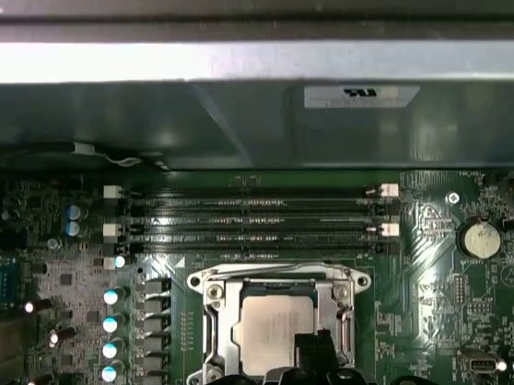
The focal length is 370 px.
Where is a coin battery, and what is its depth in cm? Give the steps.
Position in the image: (479, 240)
Edges: (471, 257), (486, 220)
Span in pixels = sqrt((486 - 471)**2 + (257 - 220)**2) = 40 px
Real span ~ 2.2 cm
Depth = focal length * real span / span in pixels = 370 * 2.2 / 40 = 20.4 cm
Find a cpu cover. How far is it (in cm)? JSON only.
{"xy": [276, 281], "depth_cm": 19.9}
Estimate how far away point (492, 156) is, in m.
0.177
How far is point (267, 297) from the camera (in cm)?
19.7
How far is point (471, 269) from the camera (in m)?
0.206
